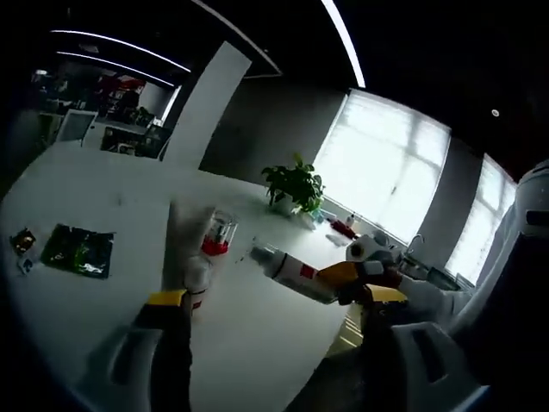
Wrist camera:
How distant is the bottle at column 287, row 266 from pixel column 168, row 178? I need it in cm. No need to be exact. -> Looks like 78 cm.
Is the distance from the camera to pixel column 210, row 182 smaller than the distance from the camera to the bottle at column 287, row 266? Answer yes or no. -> no
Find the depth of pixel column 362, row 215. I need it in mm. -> I'd estimate 2219 mm.
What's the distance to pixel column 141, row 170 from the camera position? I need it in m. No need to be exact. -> Depth: 0.66 m.
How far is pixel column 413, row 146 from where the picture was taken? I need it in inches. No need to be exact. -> About 72 in.
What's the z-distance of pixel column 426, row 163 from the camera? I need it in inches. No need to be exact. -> The camera is 68 in from pixel column 426, row 163.
